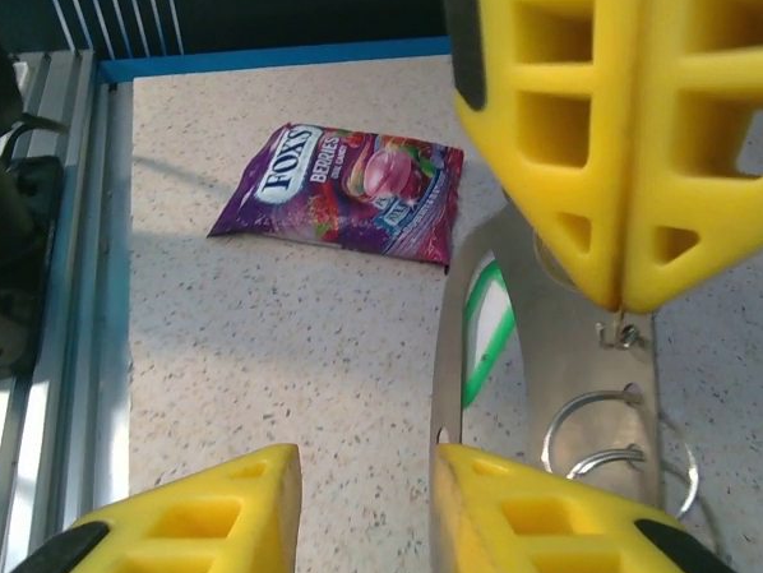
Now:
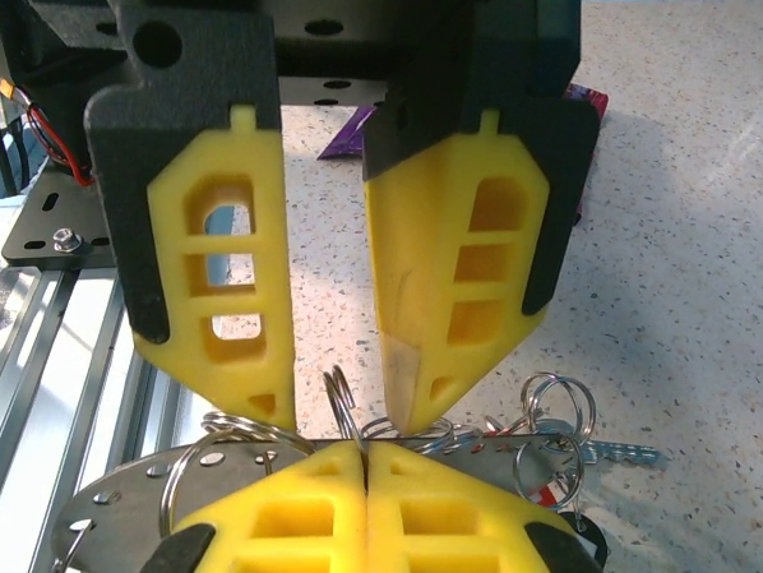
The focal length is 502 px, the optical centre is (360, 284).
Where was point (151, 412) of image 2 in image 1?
[66, 524]
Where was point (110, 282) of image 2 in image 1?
[5, 394]
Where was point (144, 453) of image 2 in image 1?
hidden
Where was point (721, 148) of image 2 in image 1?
hidden
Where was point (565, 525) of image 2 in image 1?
on the gripper
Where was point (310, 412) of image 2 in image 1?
hidden
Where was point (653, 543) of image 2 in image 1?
hidden
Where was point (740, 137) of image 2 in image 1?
hidden
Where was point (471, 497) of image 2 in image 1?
on the gripper
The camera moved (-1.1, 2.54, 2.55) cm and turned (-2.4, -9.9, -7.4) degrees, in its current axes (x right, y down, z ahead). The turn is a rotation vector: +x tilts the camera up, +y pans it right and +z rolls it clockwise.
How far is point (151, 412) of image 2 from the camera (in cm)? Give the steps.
Match in image 1: (66, 524)
Lens distortion: small
With the camera's turn undone = (66, 524) rotated by (2.4, 9.9, 7.4) degrees = (153, 450)
Shift in y = 450 - 412 = 38 px
Pixels from centre = 450 - 284 = 166 px
Depth = (focal length · move down - pixels from centre · move ahead) / shift = (502 · 2.54 - 166 · 2.55) / 38 = (1275.08 - 423.3) / 38 = 851.78 / 38 = 22.4 cm
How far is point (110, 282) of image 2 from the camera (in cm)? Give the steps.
Match in image 1: (5, 394)
Lens distortion: small
With the camera's turn undone = (5, 394) rotated by (2.4, 9.9, 7.4) degrees = (115, 326)
Shift in y = 326 - 282 = 44 px
Pixels from centre = 326 - 284 = 42 px
Depth = (focal length · move down - pixels from centre · move ahead) / shift = (502 · 2.54 - 42 · 2.55) / 44 = (1275.08 - 107.1) / 44 = 1167.98 / 44 = 26.5 cm
